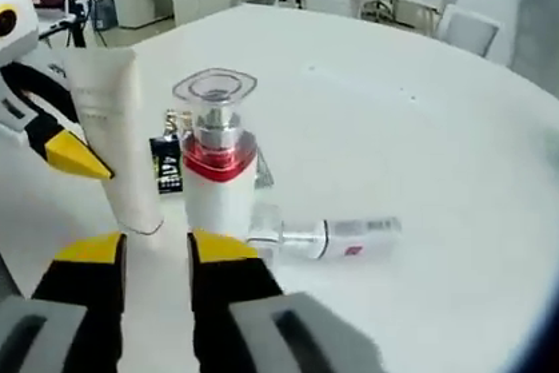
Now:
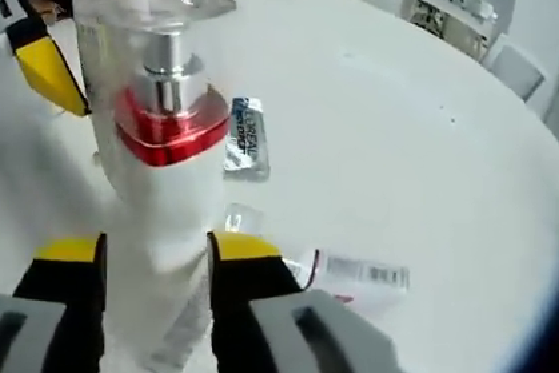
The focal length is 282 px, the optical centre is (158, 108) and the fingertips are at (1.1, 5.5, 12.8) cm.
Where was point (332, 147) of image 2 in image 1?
[316, 146]
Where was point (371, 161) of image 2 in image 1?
[349, 148]
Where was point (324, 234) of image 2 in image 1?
[327, 207]
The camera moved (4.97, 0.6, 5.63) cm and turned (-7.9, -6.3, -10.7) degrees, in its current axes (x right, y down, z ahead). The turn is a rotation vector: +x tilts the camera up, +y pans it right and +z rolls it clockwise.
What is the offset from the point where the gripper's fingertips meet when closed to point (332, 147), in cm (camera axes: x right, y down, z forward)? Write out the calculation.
Match in image 1: (316, 146)
Lens distortion: too large to triangulate
Depth by eye ~ 24.5 cm
Right of the camera ~ 17.7 cm
Down from the camera ~ 4.0 cm
Offset = (right, down, depth) - fingertips = (17.7, 4.0, 24.5) - (1.1, 5.5, 12.8) = (16.6, -1.5, 11.7) cm
If I closed now, would that point be between the fingertips? no
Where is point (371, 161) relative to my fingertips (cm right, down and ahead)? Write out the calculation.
Match in image 1: (349, 148)
Lens distortion: too large to triangulate
Depth by eye ~ 22.4 cm
Right of the camera ~ 21.8 cm
Down from the camera ~ 5.4 cm
Offset = (right, down, depth) - fingertips = (21.8, 5.4, 22.4) - (1.1, 5.5, 12.8) = (20.7, -0.1, 9.6) cm
If I closed now, would that point be between the fingertips? no
